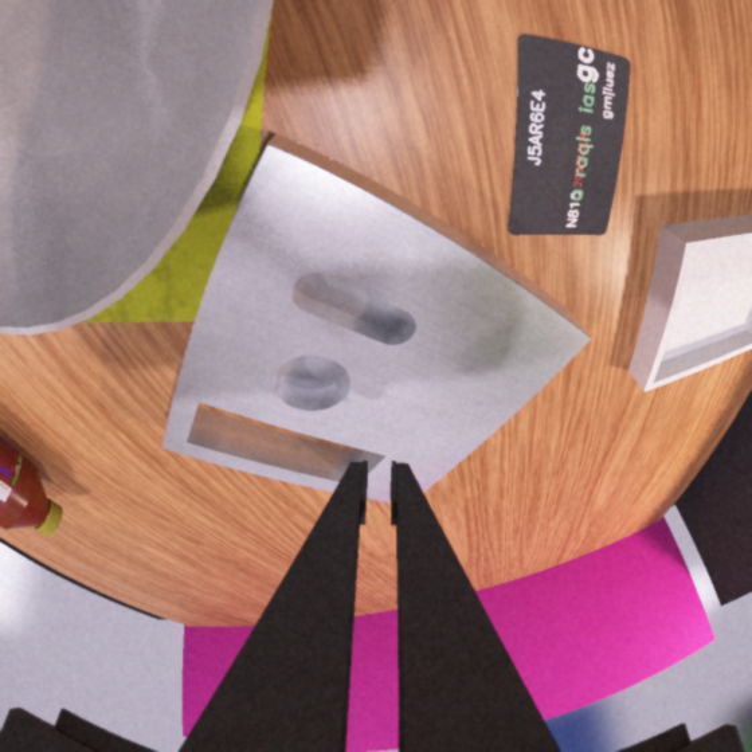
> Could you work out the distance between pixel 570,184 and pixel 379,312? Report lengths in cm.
10.0
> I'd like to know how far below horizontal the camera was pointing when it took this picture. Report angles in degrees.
46
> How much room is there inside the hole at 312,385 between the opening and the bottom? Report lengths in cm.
1.4
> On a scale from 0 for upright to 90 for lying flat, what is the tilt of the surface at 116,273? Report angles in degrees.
24
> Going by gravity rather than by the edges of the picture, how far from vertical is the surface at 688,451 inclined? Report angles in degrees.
90
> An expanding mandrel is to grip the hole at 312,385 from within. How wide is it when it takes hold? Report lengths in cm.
3.3
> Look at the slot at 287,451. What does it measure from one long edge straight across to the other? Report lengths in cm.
3.3
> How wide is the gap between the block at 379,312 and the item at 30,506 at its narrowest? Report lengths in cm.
14.7
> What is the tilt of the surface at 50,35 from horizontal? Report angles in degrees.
0
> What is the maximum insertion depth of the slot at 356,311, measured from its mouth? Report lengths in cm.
1.1
